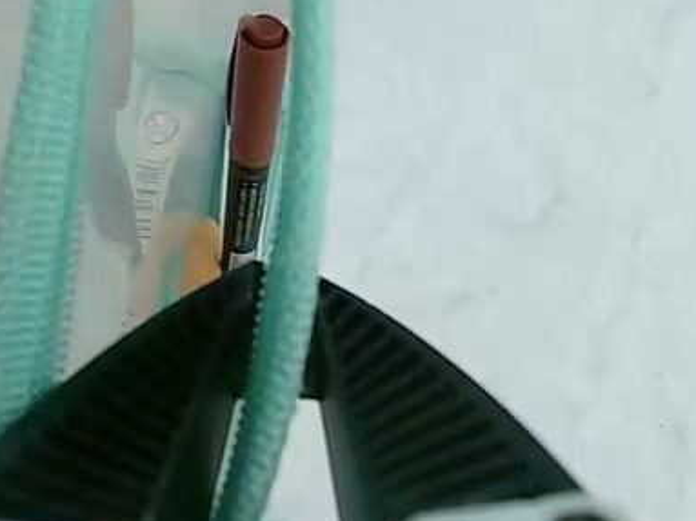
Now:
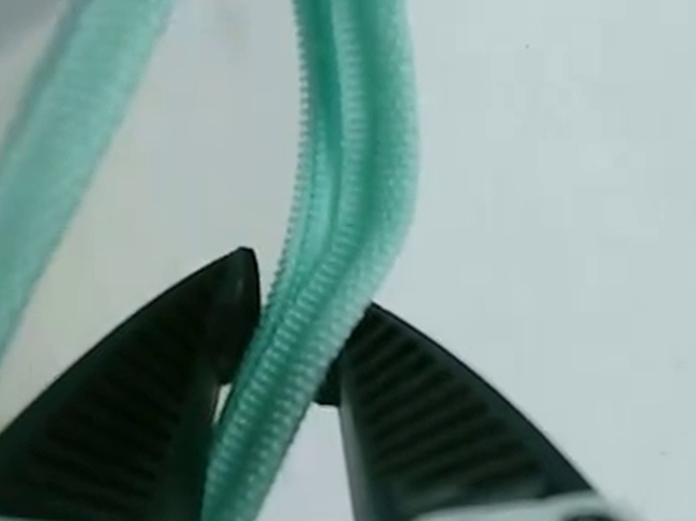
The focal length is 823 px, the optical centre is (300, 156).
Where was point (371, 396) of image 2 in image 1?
on the gripper
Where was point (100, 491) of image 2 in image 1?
on the gripper
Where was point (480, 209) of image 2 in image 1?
out of view
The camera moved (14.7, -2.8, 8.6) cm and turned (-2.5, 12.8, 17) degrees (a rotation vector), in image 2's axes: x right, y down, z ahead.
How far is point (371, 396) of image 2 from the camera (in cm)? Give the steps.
In image 1: it moves with the camera, so can't triangulate
Estimated depth: about 10.4 cm
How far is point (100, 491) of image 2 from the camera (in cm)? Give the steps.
In image 1: it moves with the camera, so can't triangulate
Estimated depth: about 8.5 cm
